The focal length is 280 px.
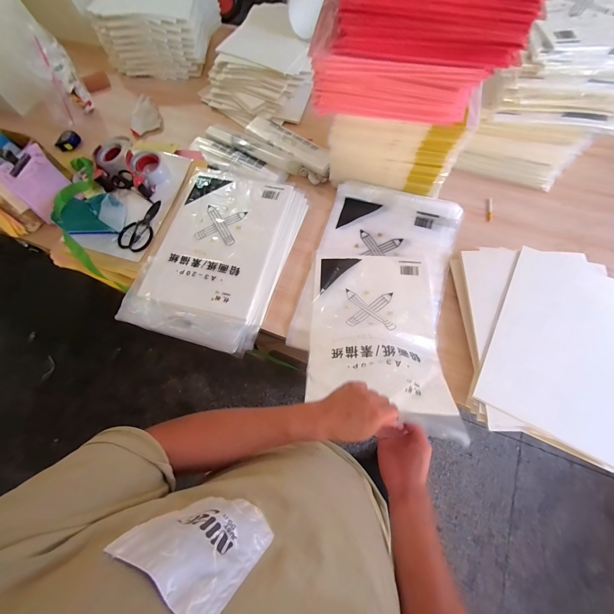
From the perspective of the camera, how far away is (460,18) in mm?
437

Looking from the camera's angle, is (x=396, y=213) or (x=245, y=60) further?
(x=245, y=60)

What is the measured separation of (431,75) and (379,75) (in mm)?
94

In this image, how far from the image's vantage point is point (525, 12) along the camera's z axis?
41.1cm

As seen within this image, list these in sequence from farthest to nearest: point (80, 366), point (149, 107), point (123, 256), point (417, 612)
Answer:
point (80, 366), point (149, 107), point (123, 256), point (417, 612)

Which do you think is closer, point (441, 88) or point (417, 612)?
point (417, 612)

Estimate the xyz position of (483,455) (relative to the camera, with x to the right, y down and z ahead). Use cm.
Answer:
(77.1, 64.9, 120.7)

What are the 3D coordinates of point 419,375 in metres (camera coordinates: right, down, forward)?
(0.229, 0.140, 0.561)

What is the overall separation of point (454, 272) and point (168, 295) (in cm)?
72.1

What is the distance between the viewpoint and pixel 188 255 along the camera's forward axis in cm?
70.9

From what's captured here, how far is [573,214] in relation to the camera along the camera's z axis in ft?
2.499

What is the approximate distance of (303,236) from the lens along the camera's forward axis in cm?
77.4

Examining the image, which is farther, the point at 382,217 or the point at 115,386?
the point at 115,386

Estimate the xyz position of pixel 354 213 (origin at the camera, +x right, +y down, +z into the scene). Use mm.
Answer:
(137, -269, 797)

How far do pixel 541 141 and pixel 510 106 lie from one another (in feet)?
0.448

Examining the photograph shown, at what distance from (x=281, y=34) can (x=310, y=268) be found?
2.946 ft

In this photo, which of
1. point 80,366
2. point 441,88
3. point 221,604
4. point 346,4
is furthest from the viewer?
point 80,366

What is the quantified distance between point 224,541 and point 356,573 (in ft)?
0.465

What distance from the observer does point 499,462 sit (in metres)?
1.197

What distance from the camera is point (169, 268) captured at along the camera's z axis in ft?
2.289

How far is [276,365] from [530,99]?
125.9 cm

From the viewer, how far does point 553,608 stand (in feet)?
3.325

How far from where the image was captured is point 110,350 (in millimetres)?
1400
